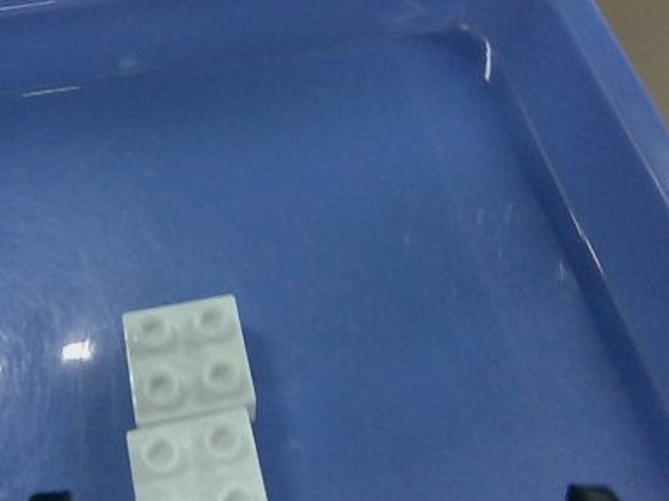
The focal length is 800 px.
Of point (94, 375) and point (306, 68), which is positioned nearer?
point (94, 375)

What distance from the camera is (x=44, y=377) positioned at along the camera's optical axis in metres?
0.229

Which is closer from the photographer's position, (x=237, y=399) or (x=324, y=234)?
(x=237, y=399)

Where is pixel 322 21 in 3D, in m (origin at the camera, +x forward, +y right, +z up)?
(0.291, -0.004, 0.084)

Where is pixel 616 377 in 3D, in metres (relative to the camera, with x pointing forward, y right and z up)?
(0.251, 0.083, -0.038)

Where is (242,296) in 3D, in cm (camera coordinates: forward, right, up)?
(24.9, -2.8, -1.4)

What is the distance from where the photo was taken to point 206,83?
0.936 ft

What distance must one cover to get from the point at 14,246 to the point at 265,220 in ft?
0.264

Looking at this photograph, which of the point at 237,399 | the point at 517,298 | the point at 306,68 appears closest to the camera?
the point at 237,399

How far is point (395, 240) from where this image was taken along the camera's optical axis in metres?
0.264

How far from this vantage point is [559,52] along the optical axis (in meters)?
0.280

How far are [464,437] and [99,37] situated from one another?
6.91 inches

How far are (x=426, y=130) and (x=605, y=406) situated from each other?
0.107 meters

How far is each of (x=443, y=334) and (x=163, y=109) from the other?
123 millimetres

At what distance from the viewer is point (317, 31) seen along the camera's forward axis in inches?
11.57

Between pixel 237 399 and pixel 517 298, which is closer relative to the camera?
pixel 237 399

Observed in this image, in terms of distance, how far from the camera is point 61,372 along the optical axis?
9.09 inches

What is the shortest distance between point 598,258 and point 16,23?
0.205 meters

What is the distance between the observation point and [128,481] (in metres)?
0.220

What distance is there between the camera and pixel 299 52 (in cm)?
29.6

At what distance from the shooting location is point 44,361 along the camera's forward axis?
0.232 m

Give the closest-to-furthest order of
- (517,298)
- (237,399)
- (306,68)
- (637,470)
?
(237,399), (637,470), (517,298), (306,68)
